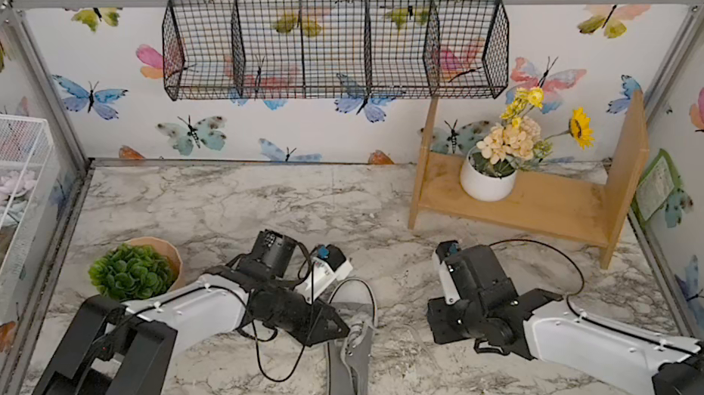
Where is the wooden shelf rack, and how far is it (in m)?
(591, 205), 1.065 m
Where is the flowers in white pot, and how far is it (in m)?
(491, 170), 1.021 m
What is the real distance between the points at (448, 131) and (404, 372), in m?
0.527
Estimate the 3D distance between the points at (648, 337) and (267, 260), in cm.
45.4
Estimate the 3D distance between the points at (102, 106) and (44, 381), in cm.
78.2
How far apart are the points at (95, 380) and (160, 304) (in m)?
0.093
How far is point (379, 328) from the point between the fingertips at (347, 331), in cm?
8.9
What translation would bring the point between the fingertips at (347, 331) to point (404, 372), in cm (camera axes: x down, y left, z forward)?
7.3, -9.5, 2.5
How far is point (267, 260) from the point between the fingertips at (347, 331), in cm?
21.2
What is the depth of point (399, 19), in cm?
96.9
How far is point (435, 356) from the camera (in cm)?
95.4
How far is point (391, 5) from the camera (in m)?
0.953
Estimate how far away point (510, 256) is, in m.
1.083
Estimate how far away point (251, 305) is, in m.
0.717
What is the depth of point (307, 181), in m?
1.206
